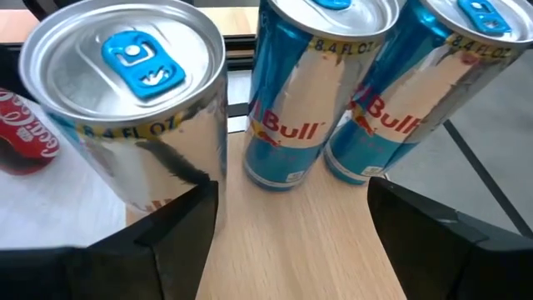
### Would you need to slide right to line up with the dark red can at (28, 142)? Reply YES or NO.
NO.

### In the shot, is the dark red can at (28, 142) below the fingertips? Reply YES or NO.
NO.

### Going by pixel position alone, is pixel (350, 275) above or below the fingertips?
Below.

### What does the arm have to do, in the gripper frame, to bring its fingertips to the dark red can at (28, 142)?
27.5 centimetres to the left, 4.1 centimetres down, 18.5 centimetres forward.

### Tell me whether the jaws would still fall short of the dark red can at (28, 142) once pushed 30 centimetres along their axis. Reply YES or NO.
NO.

